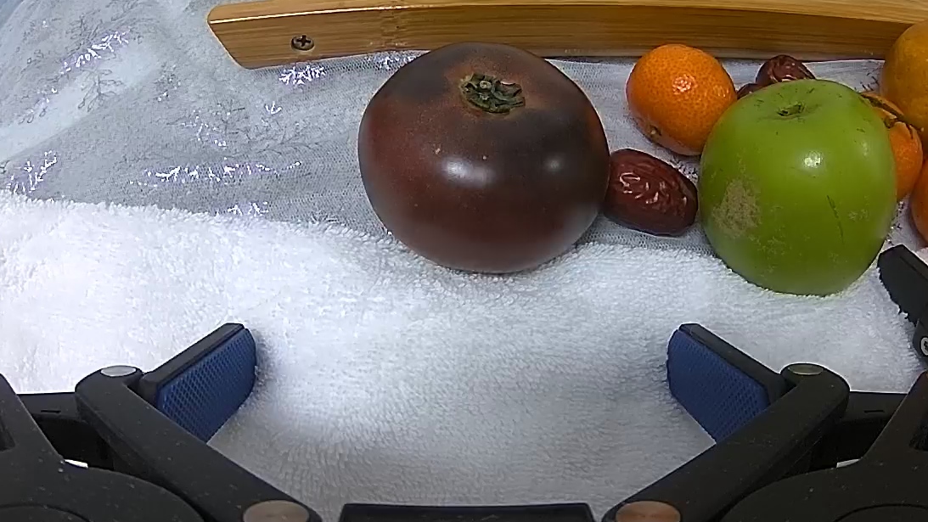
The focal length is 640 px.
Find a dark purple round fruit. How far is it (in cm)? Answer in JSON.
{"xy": [485, 160], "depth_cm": 14.6}
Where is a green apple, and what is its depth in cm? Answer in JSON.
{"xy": [796, 164], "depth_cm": 13.9}
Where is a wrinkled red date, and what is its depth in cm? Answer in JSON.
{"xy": [649, 194], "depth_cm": 16.8}
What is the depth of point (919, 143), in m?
0.172
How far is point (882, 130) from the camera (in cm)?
14.4
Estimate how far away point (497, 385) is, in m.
0.143
